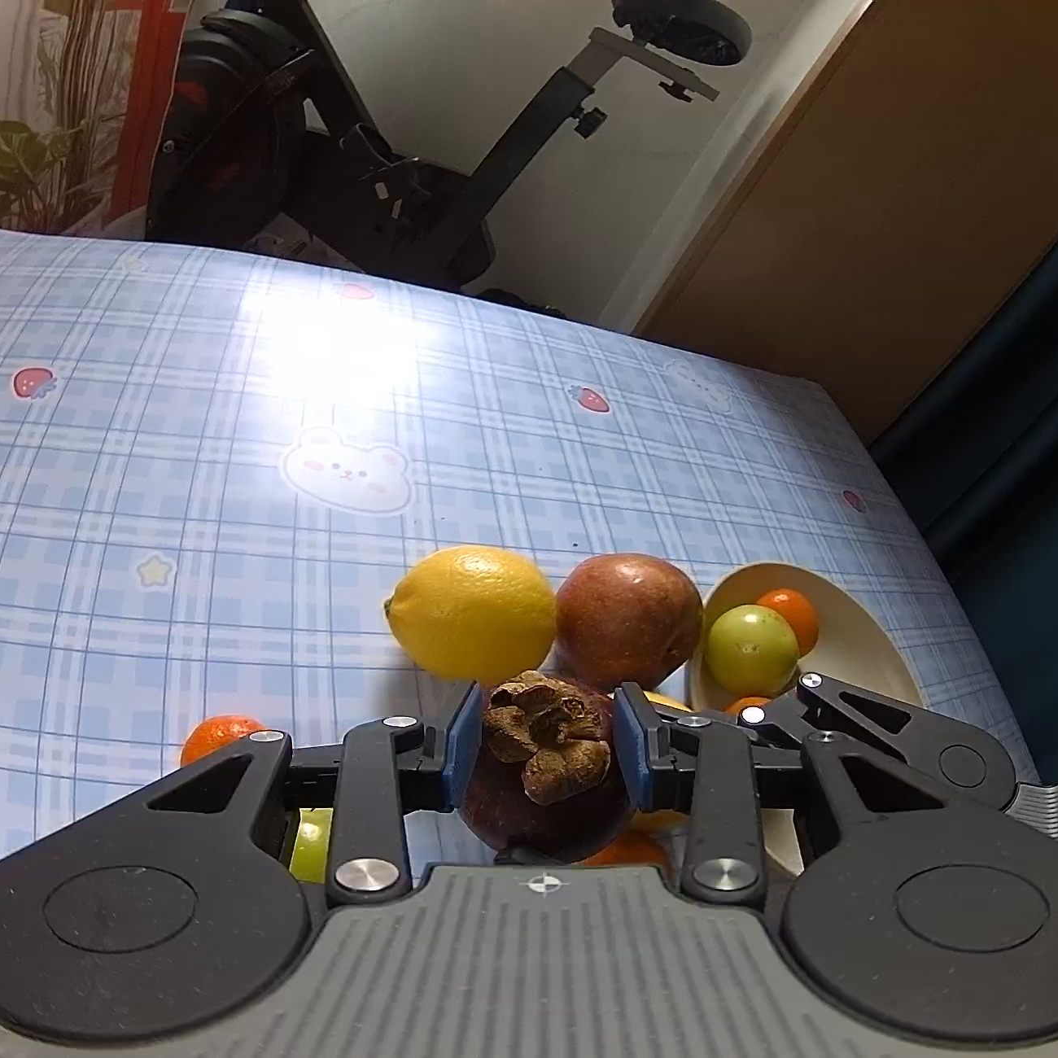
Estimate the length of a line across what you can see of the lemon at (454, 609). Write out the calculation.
True size ≈ 6.4 cm
Opposite edges: (388, 598), (555, 628)
Size in the image = √((555 - 388)² + (628 - 598)²) = 170 px
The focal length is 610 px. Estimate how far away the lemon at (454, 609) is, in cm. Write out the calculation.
Depth = focal length × true size / size in the image = 610 × 6.4 / 170 = 23.0 cm
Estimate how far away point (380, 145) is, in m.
0.73
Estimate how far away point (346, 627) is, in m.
0.24
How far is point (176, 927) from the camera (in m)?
0.05
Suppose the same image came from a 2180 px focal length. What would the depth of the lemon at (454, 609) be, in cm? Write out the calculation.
Depth = focal length × true size / size in the image = 2180 × 6.4 / 170 = 82.1 cm
